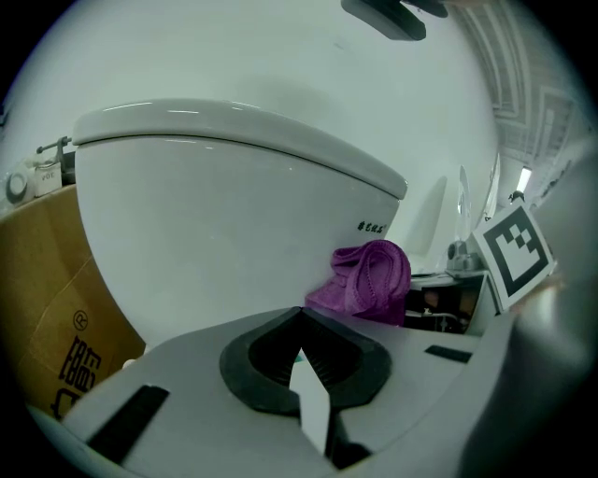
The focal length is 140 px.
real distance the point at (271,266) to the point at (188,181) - 9 cm
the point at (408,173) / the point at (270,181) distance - 54 cm
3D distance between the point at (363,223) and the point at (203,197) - 14 cm
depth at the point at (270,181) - 9 cm
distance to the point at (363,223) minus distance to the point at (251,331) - 7 cm
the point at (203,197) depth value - 8 cm
